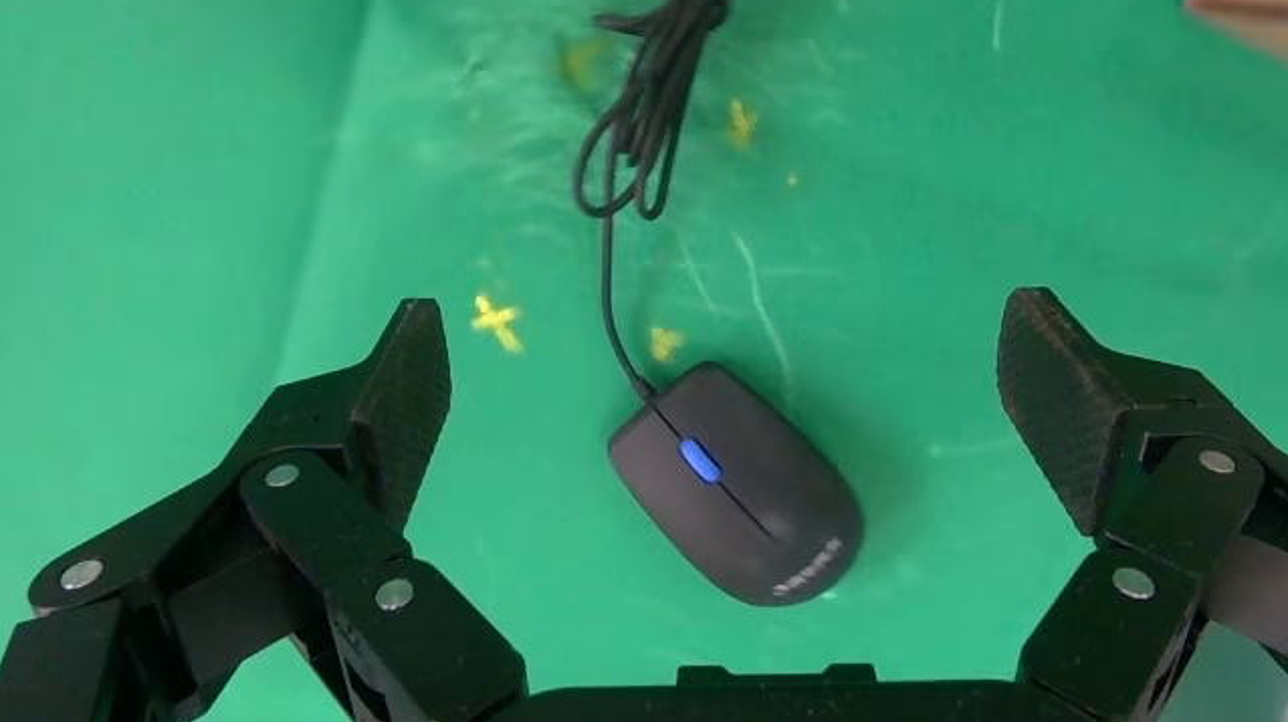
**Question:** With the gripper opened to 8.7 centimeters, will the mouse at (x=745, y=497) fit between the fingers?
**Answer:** yes

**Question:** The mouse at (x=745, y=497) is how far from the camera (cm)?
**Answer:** 30.6 centimeters

